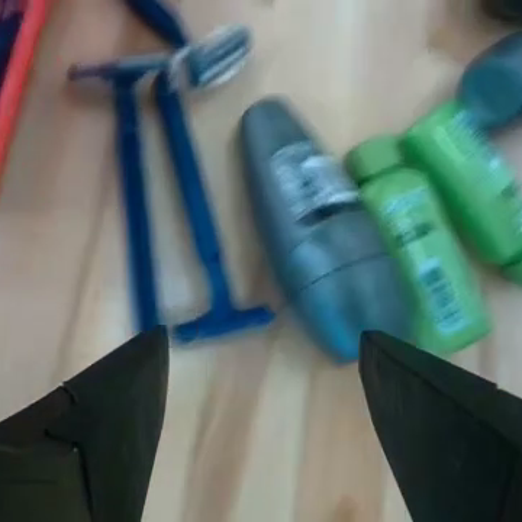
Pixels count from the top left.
Prompt: How far above or below the gripper's pointing line does the green bottle at 398,193 sit in the in-hand camera in mm? Roughly is fine.
Response: up: 15 mm

Prompt: How much lateral travel brings the tool tip in line with the green bottle at 398,193?
1: left: 66 mm
2: right: 66 mm
Response: 2

Prompt: From fingertips to the grey bottle at 337,270, what's the distance?
1: 73 mm
2: 52 mm
3: 103 mm
4: 37 mm
Response: 1

Prompt: gripper pushed 77 mm where it points... still short of the green bottle at 398,193?
1: Yes
2: No
Response: 1

